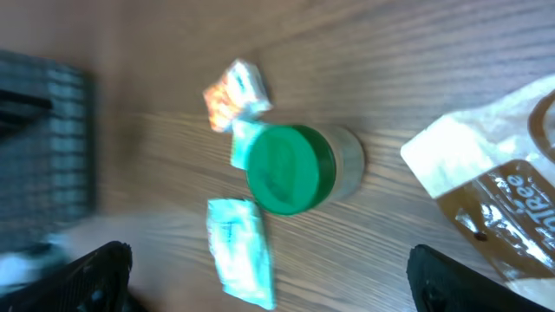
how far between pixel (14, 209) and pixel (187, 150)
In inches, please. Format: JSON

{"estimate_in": 15.1}

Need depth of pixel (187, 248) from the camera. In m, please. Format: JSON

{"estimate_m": 0.428}

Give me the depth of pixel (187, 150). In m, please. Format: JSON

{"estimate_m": 0.410}

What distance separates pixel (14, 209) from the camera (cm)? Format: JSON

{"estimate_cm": 51.4}

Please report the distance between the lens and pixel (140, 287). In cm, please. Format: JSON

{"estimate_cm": 54.0}

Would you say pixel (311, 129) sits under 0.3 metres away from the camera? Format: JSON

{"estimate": true}

